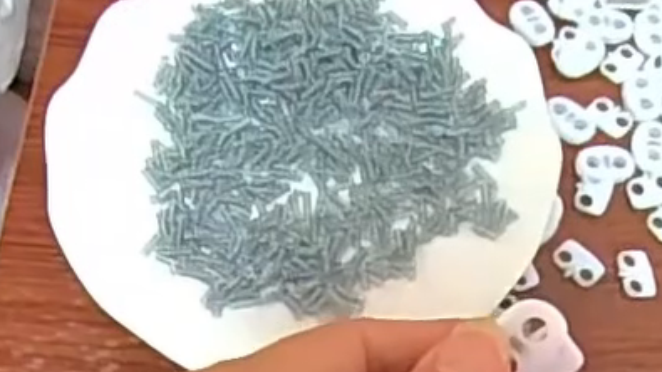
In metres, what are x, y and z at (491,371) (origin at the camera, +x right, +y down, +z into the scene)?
(0.035, 0.040, 0.204)

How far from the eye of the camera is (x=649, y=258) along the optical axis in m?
0.36

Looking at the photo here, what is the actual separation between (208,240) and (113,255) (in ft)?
0.12

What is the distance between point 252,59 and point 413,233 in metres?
0.10

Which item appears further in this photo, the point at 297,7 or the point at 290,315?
the point at 297,7

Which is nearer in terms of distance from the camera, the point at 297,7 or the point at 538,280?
the point at 538,280

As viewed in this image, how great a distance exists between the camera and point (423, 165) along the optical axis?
368 mm

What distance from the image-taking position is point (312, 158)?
37.3 cm

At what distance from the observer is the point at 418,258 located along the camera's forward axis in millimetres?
349

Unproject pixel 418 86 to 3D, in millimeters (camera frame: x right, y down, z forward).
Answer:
(35, -39, 380)

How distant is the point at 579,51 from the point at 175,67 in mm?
167

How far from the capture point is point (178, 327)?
0.32 meters

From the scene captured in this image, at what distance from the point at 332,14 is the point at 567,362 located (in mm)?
220

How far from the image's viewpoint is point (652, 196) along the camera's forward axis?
371 millimetres

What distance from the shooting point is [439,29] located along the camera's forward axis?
1.268ft

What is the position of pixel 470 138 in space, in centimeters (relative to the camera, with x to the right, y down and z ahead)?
(5.3, -1.8, 36.5)

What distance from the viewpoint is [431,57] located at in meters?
0.38

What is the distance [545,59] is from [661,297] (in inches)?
4.30

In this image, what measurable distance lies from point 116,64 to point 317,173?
0.09 metres

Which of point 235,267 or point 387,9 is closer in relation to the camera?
point 235,267

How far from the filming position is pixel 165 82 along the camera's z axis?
14.94 inches
